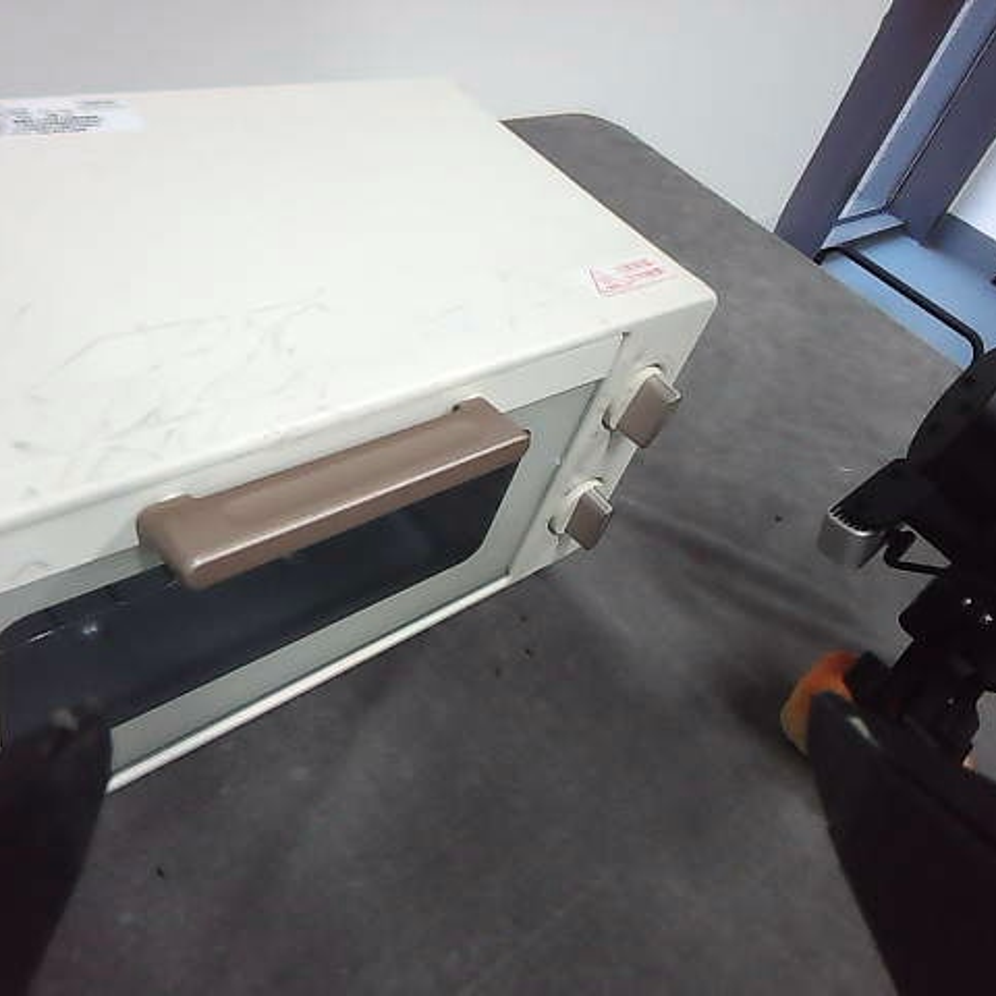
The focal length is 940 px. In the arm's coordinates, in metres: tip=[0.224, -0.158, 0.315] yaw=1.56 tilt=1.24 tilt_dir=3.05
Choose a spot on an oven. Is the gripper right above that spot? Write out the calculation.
Oven: at (200, 312)
Where the gripper would land: below the picture
Gap right in the picture ~ -0.073 m
Gap up in the picture ~ 0.205 m
Picture right, in the arm's axes = (cos(yaw), sin(yaw)) = (cos(1.56), sin(1.56)) = (0.011, 1.000)
Picture up, in the arm's axes = (-sin(yaw), cos(yaw)) = (-1.000, 0.011)
Move = gap right * picture right + gap up * picture up = -0.073 * (0.011, 1.000) + 0.205 * (-1.000, 0.011) = (-0.206, -0.071) m
Goal = tip + move = (0.224, -0.158) + (-0.206, -0.071) = (0.018, -0.229) m
Distance to move = sqrt((-0.206)**2 + (-0.071)**2) = 0.218 m
Lined up (within 0.02 m)? 0.218 >= 0.02, so no
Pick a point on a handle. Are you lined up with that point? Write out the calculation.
Handle: at (333, 492)
Where the gripper would land: below the picture
Gap right in the picture ~ -0.021 m
Gap up in the picture ~ 0.148 m
Picture right, in the arm's axes = (cos(yaw), sin(yaw)) = (cos(1.56), sin(1.56)) = (0.011, 1.000)
Picture up, in the arm's axes = (-sin(yaw), cos(yaw)) = (-1.000, 0.011)
Move = gap right * picture right + gap up * picture up = -0.021 * (0.011, 1.000) + 0.148 * (-1.000, 0.011) = (-0.148, -0.019) m
Goal = tip + move = (0.224, -0.158) + (-0.148, -0.019) = (0.076, -0.177) m
Distance to move = sqrt((-0.148)**2 + (-0.019)**2) = 0.149 m
Lined up (within 0.02 m)? 0.149 >= 0.02, so no
